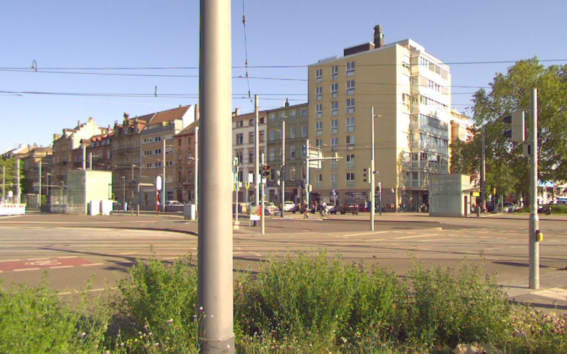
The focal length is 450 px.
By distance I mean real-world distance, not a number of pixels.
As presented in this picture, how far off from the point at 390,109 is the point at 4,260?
58683 mm

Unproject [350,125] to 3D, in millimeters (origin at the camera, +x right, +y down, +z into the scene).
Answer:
(10118, -7548, 68659)

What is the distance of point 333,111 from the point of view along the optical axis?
70.3m

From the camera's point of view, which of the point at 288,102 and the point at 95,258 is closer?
the point at 95,258

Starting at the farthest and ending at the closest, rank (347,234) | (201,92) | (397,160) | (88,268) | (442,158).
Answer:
(442,158)
(397,160)
(347,234)
(88,268)
(201,92)

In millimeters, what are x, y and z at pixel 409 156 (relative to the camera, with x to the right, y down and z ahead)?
(18607, -2914, 66822)

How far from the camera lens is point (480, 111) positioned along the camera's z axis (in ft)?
212

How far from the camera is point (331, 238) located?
1709cm

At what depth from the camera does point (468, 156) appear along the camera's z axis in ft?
197

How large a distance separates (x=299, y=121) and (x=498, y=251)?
62760 mm

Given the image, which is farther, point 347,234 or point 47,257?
point 347,234

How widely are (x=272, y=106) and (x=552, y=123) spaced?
4197 cm

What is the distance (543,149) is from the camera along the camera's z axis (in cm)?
6839

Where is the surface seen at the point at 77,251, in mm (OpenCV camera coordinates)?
(-5838, 2022, 12637)

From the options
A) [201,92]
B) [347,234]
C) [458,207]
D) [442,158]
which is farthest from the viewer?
[442,158]

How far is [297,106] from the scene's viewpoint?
75.0 metres

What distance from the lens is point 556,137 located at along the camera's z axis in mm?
56136

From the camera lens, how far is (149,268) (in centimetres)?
951

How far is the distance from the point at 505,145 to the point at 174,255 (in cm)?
6630

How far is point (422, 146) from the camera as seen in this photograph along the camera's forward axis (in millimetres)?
67349

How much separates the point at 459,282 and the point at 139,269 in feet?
21.2

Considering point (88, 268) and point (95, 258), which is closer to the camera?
point (88, 268)

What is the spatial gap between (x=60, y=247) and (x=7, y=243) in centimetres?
264
